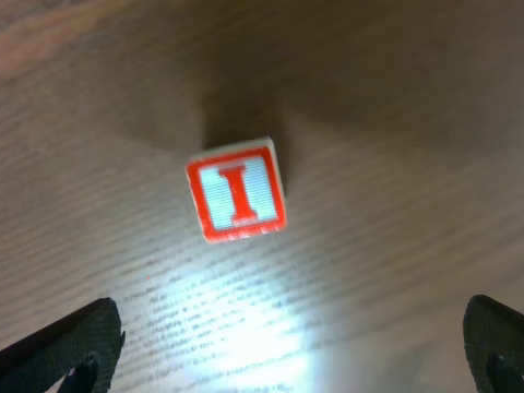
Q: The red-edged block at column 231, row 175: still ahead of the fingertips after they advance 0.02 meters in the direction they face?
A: Yes
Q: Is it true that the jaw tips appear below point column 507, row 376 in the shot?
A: No.
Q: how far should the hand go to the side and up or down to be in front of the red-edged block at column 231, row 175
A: Slide 0.018 meters to the left and 0.029 meters up.
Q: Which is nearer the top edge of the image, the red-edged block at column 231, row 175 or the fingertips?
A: The red-edged block at column 231, row 175 is nearer the top of the image than the fingertips.
